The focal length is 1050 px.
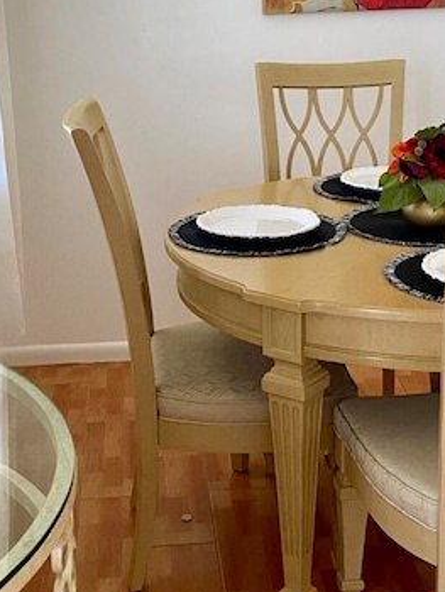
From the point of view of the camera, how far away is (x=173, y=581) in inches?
95.9

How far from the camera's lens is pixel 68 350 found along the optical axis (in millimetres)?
3740

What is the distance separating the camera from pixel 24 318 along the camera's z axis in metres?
3.46

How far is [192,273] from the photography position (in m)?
2.15

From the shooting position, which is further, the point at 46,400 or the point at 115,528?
the point at 115,528

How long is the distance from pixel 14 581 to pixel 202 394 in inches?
46.7

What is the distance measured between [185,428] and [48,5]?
1.74 meters

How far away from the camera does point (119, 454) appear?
3.03 m

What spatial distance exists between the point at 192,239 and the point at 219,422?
15.5 inches

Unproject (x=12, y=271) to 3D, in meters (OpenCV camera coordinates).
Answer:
(-0.60, -0.07, 3.04)

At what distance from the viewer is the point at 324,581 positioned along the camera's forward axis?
7.95 ft

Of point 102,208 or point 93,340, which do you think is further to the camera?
point 93,340

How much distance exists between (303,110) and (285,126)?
81mm

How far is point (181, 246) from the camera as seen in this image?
2.25 meters

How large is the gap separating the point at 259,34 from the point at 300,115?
0.31m

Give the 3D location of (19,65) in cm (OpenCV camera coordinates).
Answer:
(-67, -76, 343)

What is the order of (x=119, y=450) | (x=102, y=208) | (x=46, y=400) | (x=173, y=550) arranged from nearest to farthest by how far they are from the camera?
(x=46, y=400), (x=102, y=208), (x=173, y=550), (x=119, y=450)

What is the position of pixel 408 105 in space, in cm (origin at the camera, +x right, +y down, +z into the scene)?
(64, -65, 357)

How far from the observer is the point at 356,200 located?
8.69ft

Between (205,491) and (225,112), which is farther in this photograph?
(225,112)

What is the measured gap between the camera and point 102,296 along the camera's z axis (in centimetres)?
369

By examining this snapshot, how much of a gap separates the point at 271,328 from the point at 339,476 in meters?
0.40

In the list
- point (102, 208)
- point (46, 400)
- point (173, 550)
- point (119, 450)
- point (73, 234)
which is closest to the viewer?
point (46, 400)
